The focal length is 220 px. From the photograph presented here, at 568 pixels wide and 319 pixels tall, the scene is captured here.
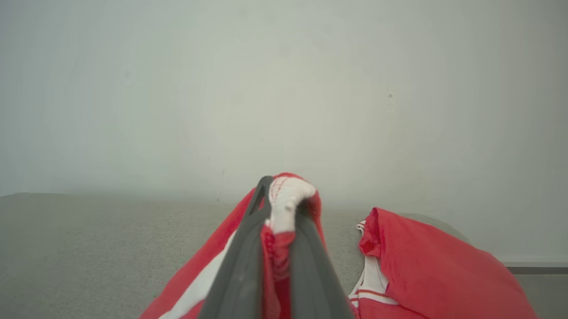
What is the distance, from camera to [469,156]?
19.16 inches

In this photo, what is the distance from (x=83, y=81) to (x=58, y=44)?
9.0 centimetres

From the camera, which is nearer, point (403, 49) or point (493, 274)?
point (493, 274)

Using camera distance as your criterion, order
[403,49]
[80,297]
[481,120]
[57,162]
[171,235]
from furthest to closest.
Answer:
[57,162], [481,120], [403,49], [171,235], [80,297]

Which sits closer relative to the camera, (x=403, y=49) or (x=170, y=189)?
(x=403, y=49)

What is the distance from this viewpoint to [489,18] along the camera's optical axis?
1.227ft

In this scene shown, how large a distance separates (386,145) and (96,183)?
31.40 inches

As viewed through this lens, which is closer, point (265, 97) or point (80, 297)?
point (80, 297)

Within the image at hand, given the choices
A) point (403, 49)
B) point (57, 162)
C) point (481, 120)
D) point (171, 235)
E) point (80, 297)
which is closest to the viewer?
point (80, 297)

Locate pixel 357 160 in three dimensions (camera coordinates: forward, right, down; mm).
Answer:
(518, 178, -39)

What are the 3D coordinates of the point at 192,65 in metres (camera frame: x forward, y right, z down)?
(0.460, -0.193, -0.237)

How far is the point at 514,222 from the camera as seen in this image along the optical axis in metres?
0.543

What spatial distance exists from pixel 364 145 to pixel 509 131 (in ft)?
1.025

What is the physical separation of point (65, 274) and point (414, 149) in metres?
0.671

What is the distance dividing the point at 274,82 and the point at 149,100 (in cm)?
29.5

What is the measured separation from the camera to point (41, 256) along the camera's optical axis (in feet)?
1.038

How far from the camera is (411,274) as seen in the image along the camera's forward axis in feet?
0.852

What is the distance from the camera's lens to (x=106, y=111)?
522mm

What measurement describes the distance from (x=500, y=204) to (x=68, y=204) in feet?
3.363

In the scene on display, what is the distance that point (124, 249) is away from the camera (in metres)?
0.334

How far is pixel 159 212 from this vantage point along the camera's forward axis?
42.8 cm

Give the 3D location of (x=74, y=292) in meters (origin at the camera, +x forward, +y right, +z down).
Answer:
(0.267, -0.270, 0.151)

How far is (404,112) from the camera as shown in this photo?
18.18 inches
